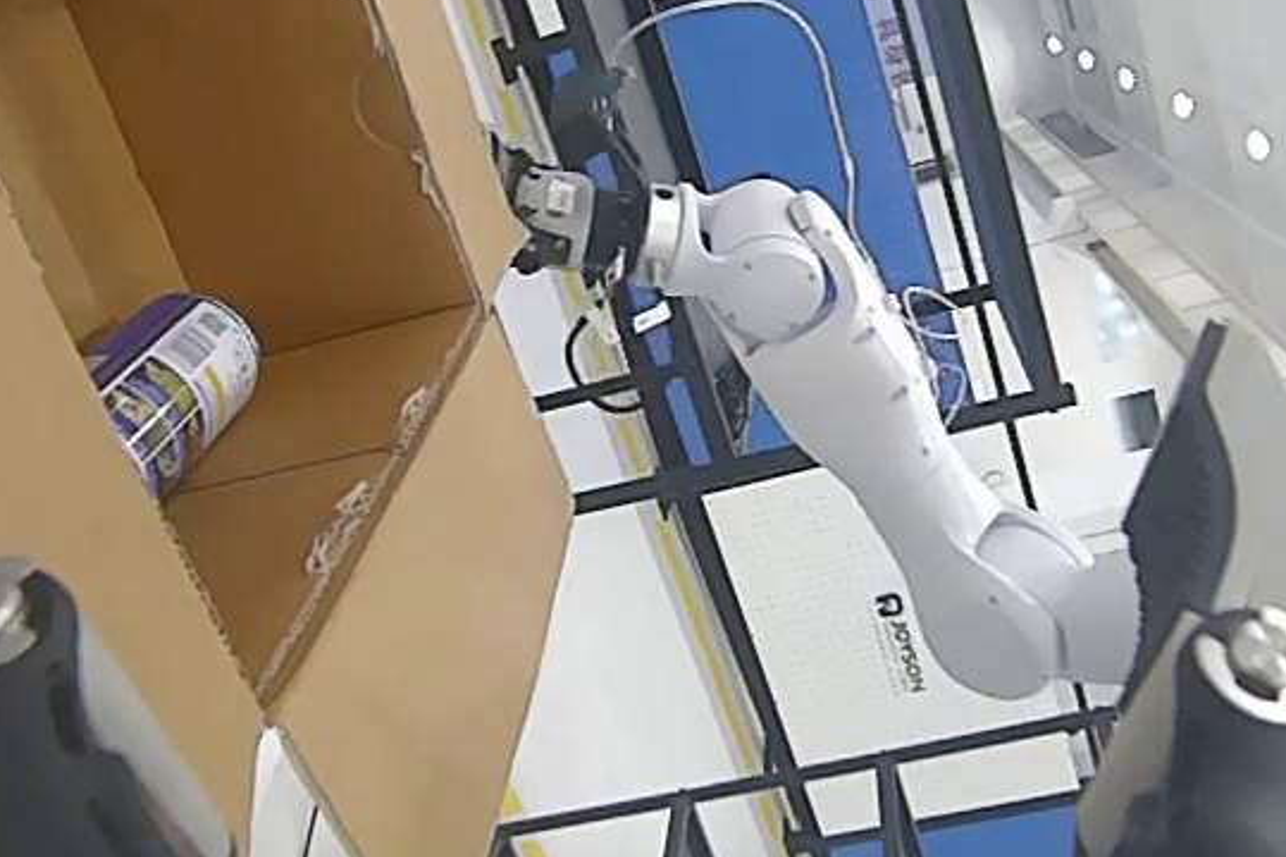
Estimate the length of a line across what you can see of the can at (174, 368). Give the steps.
Physical span ≈ 6.4 cm
Edges: (139, 313), (218, 435)
Span in pixels = sqrt((218 - 139)^2 + (435 - 313)^2) = 145 px
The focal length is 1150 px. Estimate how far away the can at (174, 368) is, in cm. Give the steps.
Depth = focal length * physical span / span in pixels = 1150 * 6.4 / 145 = 50.8 cm
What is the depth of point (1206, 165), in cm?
606.2
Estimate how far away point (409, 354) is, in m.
0.556
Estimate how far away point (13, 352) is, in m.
0.243
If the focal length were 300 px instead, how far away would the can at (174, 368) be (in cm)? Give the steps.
Depth = focal length * physical span / span in pixels = 300 * 6.4 / 145 = 13.2 cm
